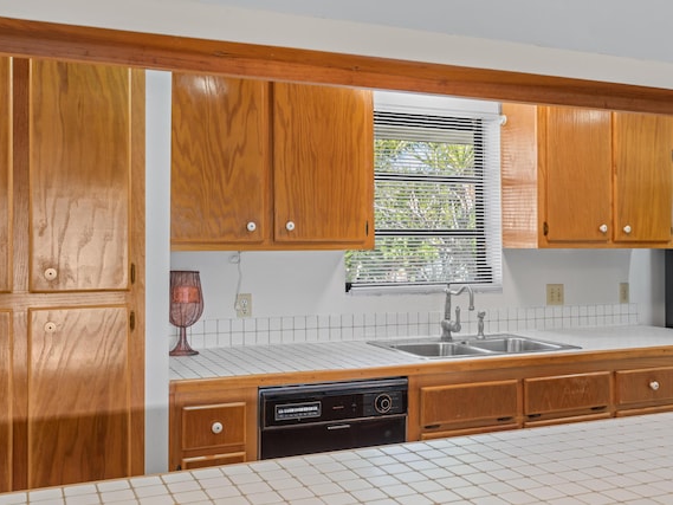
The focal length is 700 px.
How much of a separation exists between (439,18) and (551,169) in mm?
2784

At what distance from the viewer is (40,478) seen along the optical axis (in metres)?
2.32

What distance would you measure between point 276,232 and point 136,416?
36.0 inches

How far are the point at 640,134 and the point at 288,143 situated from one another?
1878mm

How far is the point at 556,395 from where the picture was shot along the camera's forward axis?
9.85 feet

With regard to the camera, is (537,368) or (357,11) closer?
(357,11)

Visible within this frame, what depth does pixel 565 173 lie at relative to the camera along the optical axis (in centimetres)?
343

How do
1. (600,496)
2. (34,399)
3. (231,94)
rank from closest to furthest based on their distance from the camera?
(600,496), (34,399), (231,94)

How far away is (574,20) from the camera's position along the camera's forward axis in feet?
2.73

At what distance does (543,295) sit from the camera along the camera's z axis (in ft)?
12.5

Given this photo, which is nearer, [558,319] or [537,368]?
[537,368]

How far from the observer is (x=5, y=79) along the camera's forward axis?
2275 mm

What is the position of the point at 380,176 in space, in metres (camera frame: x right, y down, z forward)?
(0.22, -0.38, 3.51)

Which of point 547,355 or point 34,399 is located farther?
point 547,355

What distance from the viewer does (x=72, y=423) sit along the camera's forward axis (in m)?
2.35

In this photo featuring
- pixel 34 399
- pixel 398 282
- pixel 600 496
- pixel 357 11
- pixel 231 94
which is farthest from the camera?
pixel 398 282

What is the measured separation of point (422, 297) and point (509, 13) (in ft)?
9.18

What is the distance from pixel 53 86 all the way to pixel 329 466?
5.43 feet

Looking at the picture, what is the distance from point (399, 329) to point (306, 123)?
3.83 ft

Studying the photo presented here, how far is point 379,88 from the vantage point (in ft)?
2.87

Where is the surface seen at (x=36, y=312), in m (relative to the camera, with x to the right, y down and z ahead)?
(-1.00, 0.20, 2.31)

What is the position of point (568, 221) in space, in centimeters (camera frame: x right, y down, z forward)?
(114, -15, 343)

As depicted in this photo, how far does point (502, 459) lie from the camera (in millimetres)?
1446
